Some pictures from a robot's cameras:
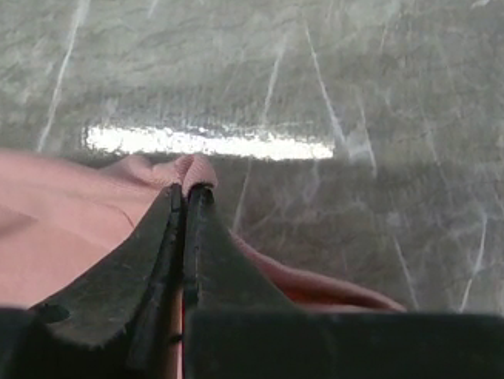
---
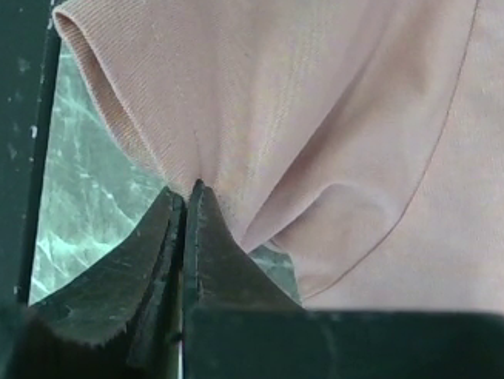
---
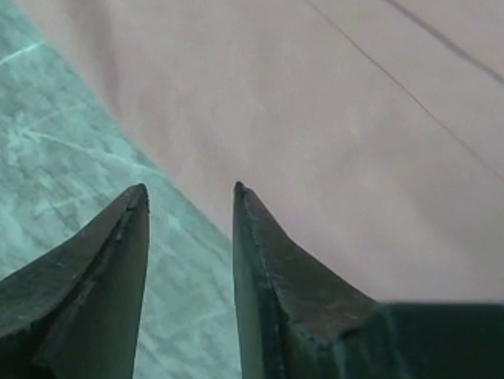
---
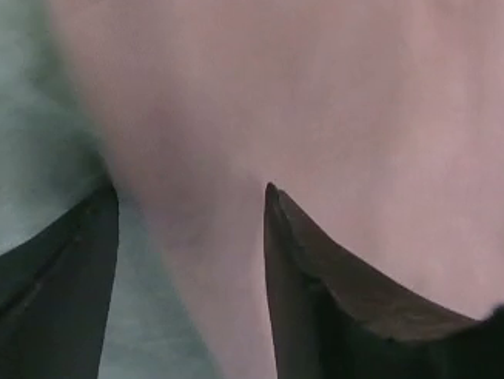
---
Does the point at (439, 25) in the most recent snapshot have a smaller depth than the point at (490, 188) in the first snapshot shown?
Yes
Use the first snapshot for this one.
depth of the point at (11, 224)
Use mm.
About 304 mm
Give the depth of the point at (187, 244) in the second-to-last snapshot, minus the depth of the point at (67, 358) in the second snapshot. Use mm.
228 mm
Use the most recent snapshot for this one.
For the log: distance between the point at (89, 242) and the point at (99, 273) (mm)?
About 11 mm
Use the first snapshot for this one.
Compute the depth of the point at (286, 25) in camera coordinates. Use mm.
About 249 mm
